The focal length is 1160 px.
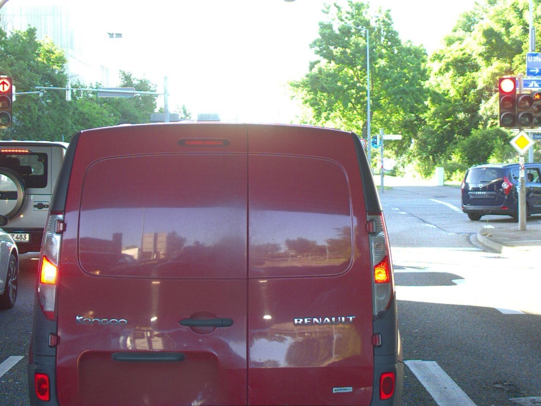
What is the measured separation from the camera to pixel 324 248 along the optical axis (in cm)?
512

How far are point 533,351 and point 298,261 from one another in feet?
18.4

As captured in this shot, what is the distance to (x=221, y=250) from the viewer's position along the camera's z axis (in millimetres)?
5054

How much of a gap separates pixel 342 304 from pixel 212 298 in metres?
0.58

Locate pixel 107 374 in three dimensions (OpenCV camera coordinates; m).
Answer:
(-0.71, 0.75, 5.08)

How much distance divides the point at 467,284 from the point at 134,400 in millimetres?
11445

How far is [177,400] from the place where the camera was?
5.08 m

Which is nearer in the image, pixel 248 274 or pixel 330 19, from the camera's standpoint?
pixel 248 274

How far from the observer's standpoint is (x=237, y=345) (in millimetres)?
5052

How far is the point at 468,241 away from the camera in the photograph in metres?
25.1

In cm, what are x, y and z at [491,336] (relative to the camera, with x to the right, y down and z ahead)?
(210, 126, 1103)

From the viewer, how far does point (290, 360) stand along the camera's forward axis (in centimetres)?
509

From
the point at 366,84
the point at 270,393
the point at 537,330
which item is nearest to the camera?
the point at 270,393

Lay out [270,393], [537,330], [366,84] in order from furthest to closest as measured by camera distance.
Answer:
[366,84], [537,330], [270,393]

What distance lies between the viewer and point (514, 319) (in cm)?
1215

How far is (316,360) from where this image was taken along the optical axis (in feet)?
16.7

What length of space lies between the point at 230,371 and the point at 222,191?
79cm

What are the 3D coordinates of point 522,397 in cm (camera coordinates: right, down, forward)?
(178, 136, 821)

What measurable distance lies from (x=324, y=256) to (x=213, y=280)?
19.7 inches

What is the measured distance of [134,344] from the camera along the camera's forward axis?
16.7 feet

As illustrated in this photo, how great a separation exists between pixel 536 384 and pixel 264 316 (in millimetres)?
4099

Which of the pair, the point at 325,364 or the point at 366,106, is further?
the point at 366,106

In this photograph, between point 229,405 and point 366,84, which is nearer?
point 229,405
